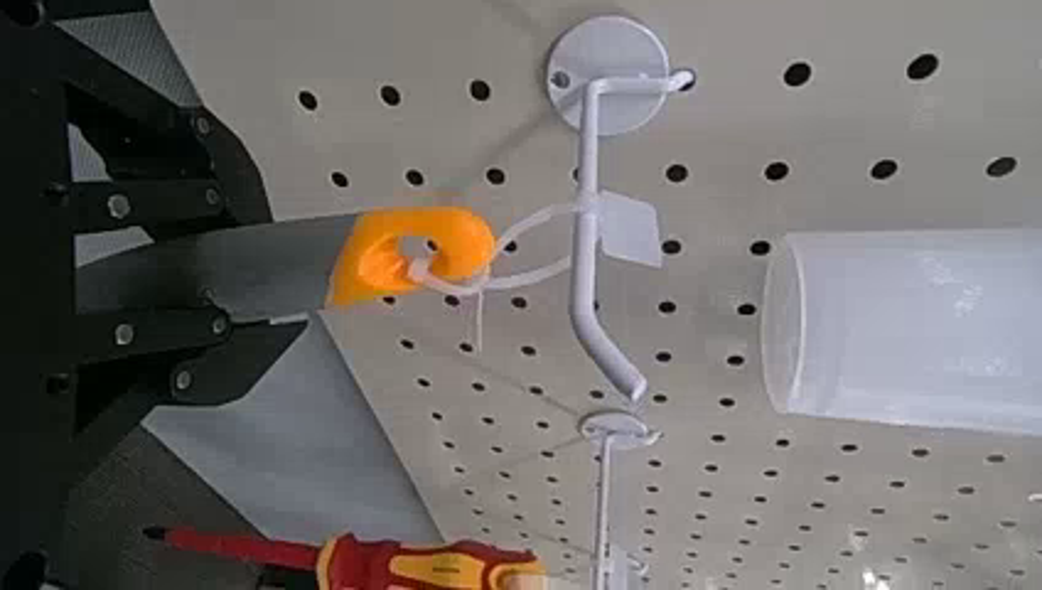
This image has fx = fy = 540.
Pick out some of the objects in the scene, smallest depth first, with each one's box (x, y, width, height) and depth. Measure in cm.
1. translucent plastic cylinder: [762, 231, 280, 204], 7.2 cm
2. white metal hook: [570, 71, 125, 332], 8.2 cm
3. white metal hook: [580, 411, 81, 179], 26.3 cm

